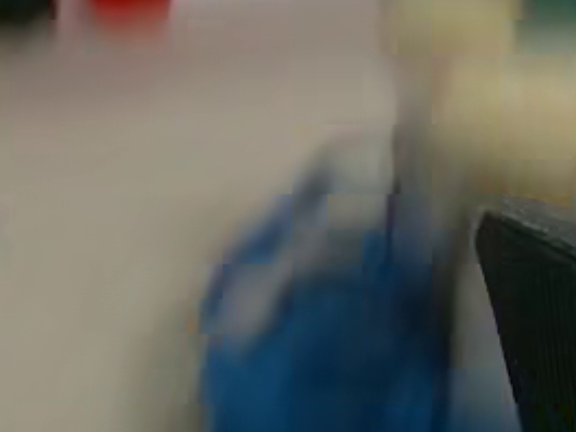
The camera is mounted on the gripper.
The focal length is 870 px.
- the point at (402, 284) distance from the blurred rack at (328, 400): 54 millimetres.
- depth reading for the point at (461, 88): 228 millimetres.
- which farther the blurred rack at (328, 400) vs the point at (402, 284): The point at (402, 284).
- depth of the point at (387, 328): 244 millimetres.
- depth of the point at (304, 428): 209 millimetres.
